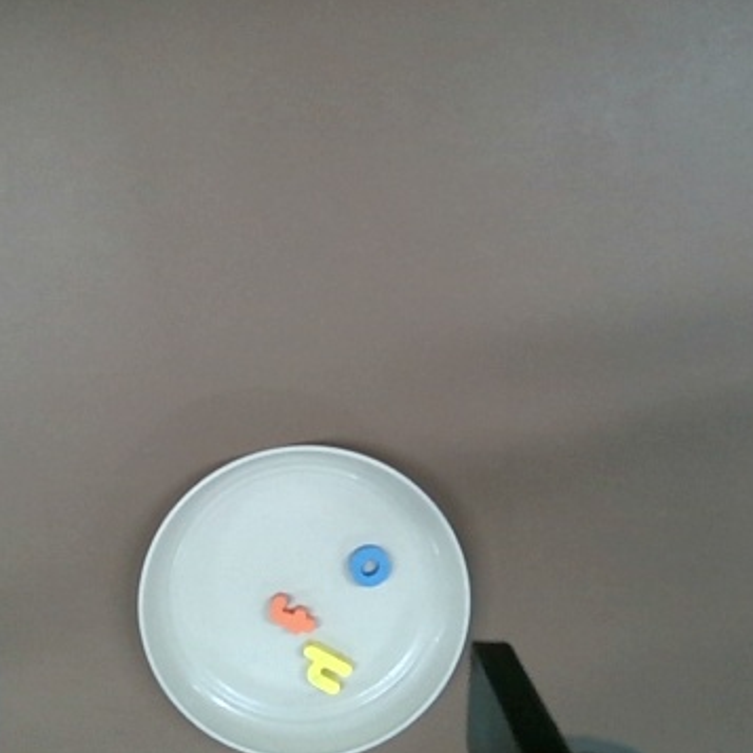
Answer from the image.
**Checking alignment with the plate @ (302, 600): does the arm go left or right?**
Right.

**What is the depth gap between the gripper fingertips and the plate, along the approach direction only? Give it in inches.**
13.0 inches.

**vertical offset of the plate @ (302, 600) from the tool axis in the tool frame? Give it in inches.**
Down: 5.0 inches.

